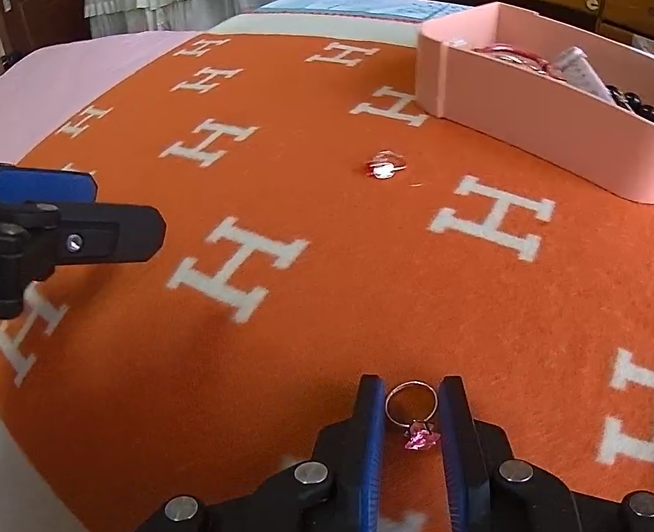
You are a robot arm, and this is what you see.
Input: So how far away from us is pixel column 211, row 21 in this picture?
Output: 141.8 centimetres
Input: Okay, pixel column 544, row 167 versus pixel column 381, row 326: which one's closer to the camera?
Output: pixel column 381, row 326
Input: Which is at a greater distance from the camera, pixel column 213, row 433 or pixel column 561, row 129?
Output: pixel column 561, row 129
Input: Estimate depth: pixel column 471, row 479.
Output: 7.1 centimetres
